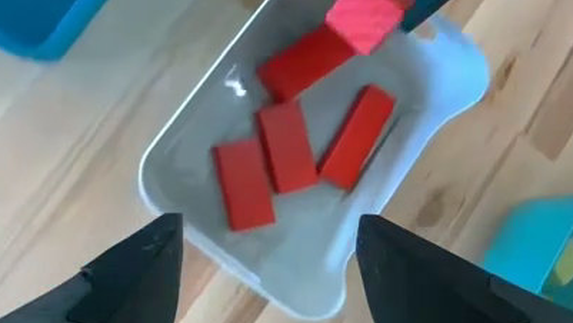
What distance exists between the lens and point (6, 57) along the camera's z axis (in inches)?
11.09

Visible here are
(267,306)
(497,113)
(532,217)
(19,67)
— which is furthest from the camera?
(497,113)

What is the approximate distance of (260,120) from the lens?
0.32 meters

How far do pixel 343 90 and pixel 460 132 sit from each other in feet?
0.35

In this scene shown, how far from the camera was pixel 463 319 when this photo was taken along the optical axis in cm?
6.8

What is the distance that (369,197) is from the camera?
0.32 m

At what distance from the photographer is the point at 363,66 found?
353mm

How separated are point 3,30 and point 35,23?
0.02m

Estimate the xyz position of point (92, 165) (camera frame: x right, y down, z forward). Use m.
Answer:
(-0.130, 0.002, 0.297)

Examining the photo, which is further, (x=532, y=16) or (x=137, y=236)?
(x=532, y=16)

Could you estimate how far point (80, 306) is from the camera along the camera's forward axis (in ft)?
0.20

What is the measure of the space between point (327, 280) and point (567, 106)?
27.2 cm

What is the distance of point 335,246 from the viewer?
31.9 cm

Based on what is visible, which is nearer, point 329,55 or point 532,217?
point 329,55

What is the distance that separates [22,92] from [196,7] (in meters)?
0.13

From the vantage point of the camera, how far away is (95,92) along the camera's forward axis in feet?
0.98

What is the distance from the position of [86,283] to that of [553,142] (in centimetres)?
42.5

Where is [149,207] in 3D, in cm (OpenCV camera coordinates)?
(-9.4, 3.2, 30.8)

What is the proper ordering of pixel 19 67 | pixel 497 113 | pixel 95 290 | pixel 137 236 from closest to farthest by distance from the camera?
pixel 95 290, pixel 137 236, pixel 19 67, pixel 497 113

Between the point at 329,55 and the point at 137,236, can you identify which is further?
the point at 329,55

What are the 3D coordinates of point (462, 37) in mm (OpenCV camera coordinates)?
(105, -75, 290)

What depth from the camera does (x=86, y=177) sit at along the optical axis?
0.30 metres

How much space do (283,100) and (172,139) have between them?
8.1 centimetres
